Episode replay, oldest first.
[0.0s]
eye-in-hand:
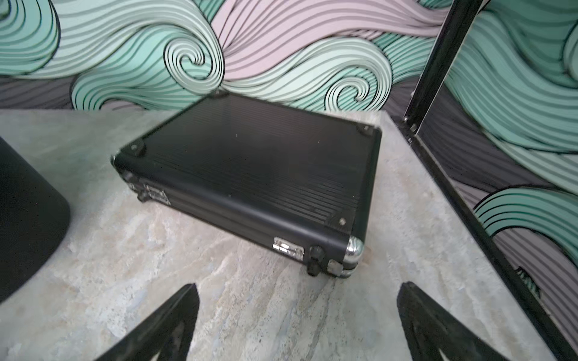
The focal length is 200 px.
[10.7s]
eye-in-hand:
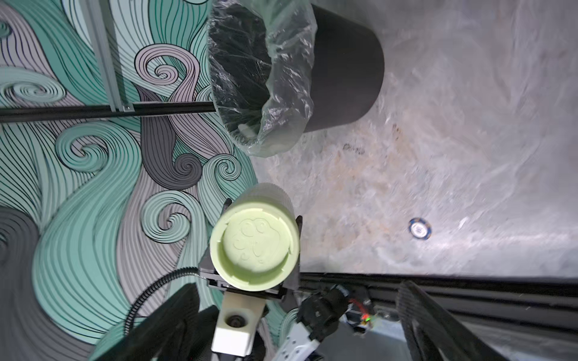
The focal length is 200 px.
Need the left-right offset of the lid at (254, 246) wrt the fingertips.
Measured left/right from the fingertips, the lid at (254, 246) sits 3.8 cm left.
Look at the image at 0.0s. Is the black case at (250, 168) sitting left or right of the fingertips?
Aligning the TCP with the black case at (250, 168) requires a shift to the left.
